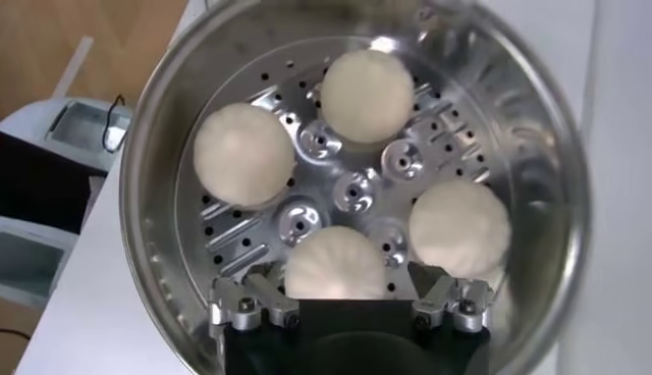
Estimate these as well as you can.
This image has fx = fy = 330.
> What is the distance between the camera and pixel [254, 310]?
Roughly 0.148 metres.
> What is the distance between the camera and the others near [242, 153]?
Roughly 0.226 metres.
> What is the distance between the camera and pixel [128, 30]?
Roughly 1.271 metres.
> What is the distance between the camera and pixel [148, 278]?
Roughly 0.184 metres.
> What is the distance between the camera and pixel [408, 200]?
Roughly 0.277 metres.
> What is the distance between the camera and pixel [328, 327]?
Roughly 0.147 metres.
